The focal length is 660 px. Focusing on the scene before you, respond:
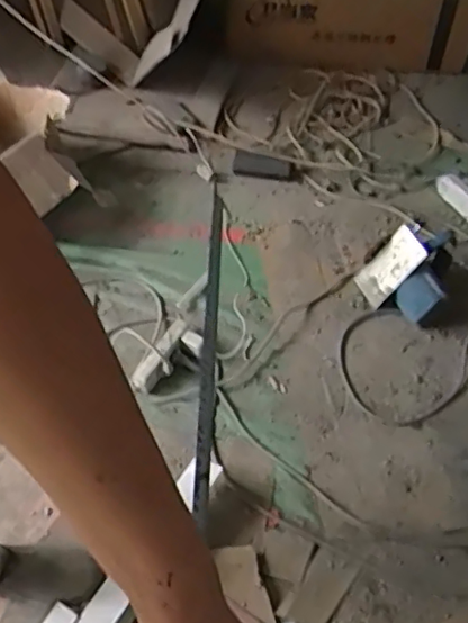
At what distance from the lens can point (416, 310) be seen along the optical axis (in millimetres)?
1490

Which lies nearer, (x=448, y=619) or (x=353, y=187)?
(x=448, y=619)

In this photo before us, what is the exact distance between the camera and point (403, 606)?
1093 mm

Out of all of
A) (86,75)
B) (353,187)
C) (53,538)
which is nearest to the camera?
(53,538)

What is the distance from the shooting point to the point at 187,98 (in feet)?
6.37

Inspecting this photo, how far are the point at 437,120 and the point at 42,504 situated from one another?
154.6 cm

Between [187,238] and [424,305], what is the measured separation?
58.1cm

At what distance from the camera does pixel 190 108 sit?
194.2 cm

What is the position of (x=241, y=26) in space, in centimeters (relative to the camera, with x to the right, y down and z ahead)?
(2.2, -83.8, 202.5)

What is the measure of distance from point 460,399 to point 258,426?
1.413ft

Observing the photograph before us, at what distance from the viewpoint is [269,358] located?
1.44m

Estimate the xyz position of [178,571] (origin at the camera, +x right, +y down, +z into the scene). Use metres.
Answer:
(-0.029, 0.137, 0.334)

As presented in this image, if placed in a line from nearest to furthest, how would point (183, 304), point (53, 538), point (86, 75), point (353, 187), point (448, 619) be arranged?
point (448, 619), point (53, 538), point (183, 304), point (353, 187), point (86, 75)

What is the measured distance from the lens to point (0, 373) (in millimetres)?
316

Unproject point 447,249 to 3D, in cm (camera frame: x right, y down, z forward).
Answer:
(49.1, -14.2, 152.3)

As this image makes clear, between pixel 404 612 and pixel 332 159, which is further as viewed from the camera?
pixel 332 159

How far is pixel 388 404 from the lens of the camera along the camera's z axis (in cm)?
136.0

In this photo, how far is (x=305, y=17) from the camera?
193.9cm

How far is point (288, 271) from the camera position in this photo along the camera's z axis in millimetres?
1625

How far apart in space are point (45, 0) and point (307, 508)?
5.499 feet

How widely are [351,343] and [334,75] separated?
3.170ft

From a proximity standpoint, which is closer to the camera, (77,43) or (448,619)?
(448,619)

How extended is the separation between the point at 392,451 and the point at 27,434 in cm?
106.8
